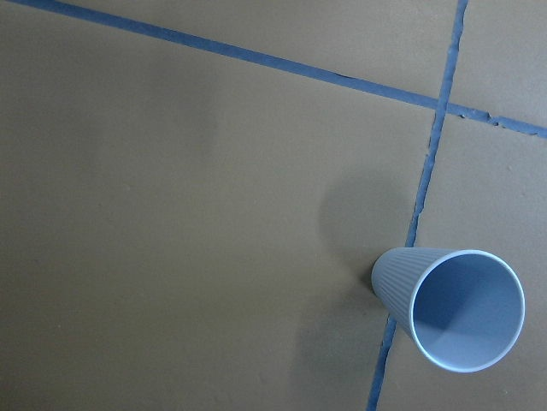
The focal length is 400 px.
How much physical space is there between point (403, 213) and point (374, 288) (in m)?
0.07

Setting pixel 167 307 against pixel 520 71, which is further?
pixel 520 71

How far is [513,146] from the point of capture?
14.89 inches

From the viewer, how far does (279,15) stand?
0.35 metres

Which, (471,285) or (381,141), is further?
(381,141)

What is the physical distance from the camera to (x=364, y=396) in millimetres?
372

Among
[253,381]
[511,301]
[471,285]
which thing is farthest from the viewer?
[253,381]

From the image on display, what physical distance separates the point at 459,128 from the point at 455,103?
0.079ft

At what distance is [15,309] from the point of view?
1.102 feet

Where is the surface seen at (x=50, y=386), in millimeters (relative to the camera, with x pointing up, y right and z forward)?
(-154, -193, 342)

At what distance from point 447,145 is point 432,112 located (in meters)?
0.03

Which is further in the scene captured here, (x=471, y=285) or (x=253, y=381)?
(x=253, y=381)

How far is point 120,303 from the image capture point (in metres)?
0.34

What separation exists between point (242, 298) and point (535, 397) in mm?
310

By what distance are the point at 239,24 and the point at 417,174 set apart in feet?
0.69

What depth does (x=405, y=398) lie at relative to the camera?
0.38m

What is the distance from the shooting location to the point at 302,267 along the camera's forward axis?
0.36 m

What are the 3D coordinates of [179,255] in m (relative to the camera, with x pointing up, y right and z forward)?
(-0.042, -0.082, 0.349)

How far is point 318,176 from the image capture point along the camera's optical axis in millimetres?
359

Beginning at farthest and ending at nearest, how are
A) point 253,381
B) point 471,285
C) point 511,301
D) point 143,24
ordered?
1. point 253,381
2. point 143,24
3. point 471,285
4. point 511,301

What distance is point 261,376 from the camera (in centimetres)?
36.1

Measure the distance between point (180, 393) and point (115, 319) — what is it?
8.7 cm

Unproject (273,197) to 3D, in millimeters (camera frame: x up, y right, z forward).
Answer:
(9, -1, 356)
